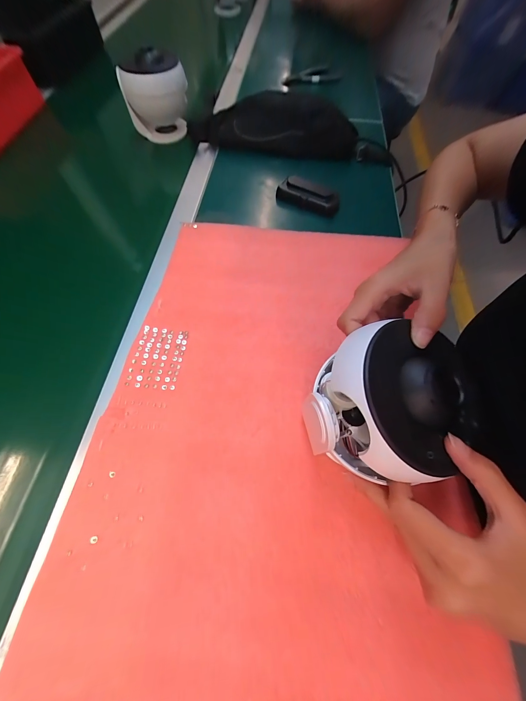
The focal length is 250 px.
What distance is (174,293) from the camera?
34.9 centimetres

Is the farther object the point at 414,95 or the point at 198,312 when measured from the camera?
the point at 414,95

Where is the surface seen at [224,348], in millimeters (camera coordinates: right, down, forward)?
(-48, -2, 318)

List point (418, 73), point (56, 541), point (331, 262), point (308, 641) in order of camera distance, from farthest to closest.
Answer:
point (418, 73), point (331, 262), point (56, 541), point (308, 641)

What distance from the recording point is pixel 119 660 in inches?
7.74

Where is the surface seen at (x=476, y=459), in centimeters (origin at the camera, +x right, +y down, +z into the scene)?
(12.8, 6.5, 15.3)

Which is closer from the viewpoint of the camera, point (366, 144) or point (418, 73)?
point (366, 144)

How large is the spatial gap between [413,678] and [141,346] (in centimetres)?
39.2

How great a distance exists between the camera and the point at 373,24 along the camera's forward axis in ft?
2.11

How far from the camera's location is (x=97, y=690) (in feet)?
0.62

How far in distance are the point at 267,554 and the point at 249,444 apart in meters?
0.10

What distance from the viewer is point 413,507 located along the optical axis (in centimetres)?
16.0

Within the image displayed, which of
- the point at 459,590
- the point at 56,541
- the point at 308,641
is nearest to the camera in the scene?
the point at 459,590

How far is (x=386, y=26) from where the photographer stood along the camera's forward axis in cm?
66.6

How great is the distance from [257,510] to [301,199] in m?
0.46

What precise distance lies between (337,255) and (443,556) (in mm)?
350

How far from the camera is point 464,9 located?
4.209 feet

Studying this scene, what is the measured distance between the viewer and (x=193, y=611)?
0.21 m

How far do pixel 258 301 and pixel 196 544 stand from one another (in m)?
0.28

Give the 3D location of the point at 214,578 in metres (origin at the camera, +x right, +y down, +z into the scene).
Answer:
(-0.041, 0.197, 0.219)

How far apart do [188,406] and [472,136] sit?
420 mm

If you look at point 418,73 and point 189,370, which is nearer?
point 189,370

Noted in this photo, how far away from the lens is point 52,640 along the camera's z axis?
202 mm
